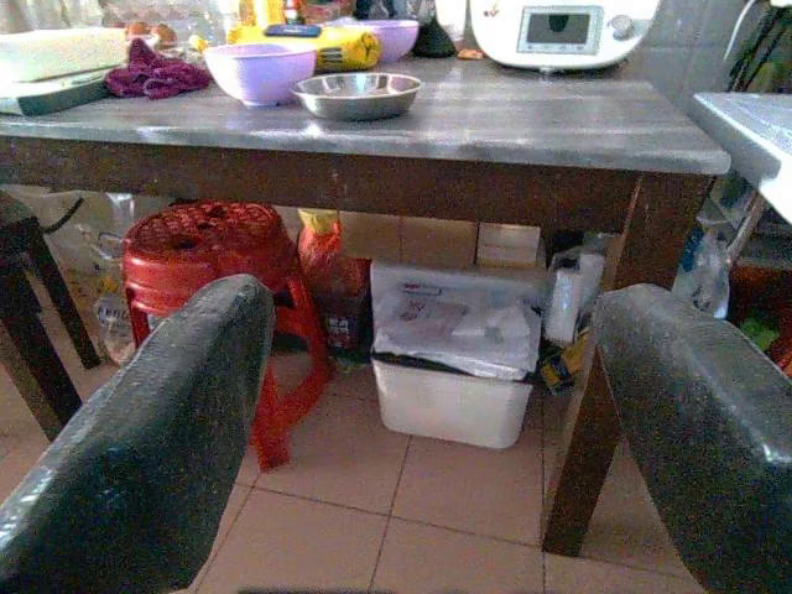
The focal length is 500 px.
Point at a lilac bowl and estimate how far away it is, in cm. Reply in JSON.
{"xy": [256, 73], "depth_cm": 59.1}
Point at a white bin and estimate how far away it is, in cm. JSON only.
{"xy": [427, 402], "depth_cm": 99.5}
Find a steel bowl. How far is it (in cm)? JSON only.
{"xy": [386, 102], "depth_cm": 54.7}
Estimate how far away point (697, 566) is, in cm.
7.1
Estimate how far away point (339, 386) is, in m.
1.21
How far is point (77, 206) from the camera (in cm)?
122.2
